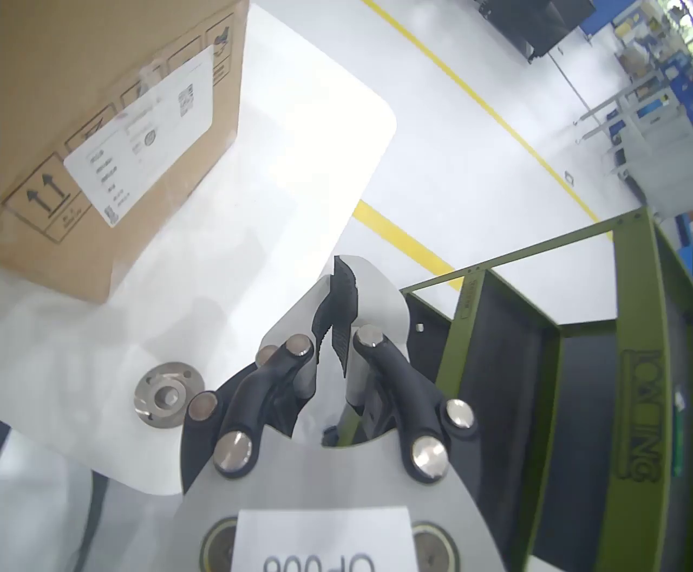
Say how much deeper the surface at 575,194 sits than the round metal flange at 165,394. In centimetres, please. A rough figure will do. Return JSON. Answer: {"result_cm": 183}
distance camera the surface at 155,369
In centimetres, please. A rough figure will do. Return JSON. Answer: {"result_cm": 23}
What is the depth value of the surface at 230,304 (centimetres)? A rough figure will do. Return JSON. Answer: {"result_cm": 27}
